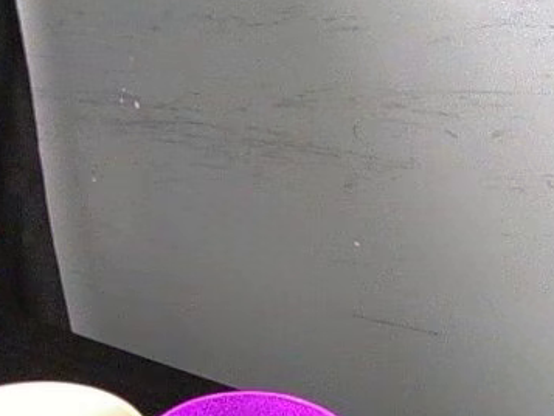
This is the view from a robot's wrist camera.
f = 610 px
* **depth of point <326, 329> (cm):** 78.0
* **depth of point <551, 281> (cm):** 65.3
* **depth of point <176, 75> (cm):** 80.0
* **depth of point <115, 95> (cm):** 85.3
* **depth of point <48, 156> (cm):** 93.2
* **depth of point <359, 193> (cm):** 72.3
